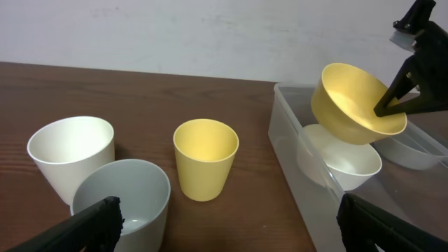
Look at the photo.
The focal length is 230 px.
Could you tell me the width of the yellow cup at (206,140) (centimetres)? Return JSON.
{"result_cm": 6.3}
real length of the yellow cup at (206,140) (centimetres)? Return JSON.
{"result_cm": 10.2}
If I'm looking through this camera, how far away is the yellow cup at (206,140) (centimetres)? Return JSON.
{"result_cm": 30.2}
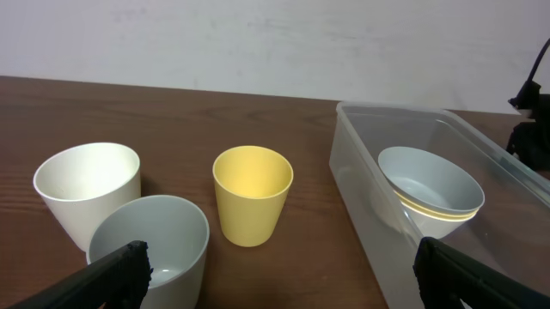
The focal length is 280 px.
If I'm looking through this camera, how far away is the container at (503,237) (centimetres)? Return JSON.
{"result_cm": 31.7}
